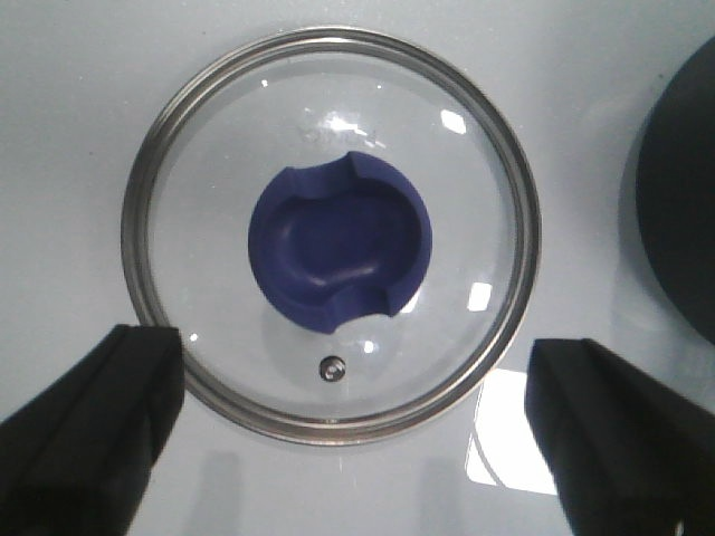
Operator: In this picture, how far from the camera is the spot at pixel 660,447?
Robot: 76 millimetres.
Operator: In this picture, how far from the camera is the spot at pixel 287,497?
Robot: 238 millimetres.
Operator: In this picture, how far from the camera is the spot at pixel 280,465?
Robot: 238 millimetres.
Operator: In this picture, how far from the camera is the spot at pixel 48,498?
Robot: 66 millimetres.
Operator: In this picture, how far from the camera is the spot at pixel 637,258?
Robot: 244 millimetres.
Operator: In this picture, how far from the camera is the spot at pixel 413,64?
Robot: 236 millimetres.
